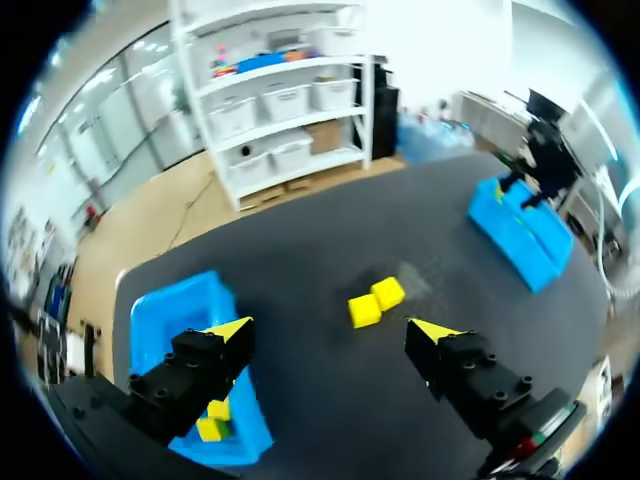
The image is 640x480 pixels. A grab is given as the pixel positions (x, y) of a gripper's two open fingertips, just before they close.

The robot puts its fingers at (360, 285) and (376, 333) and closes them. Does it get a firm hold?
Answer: Yes

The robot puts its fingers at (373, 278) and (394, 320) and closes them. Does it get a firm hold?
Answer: Yes

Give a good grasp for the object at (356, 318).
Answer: [[361, 289], [388, 323]]

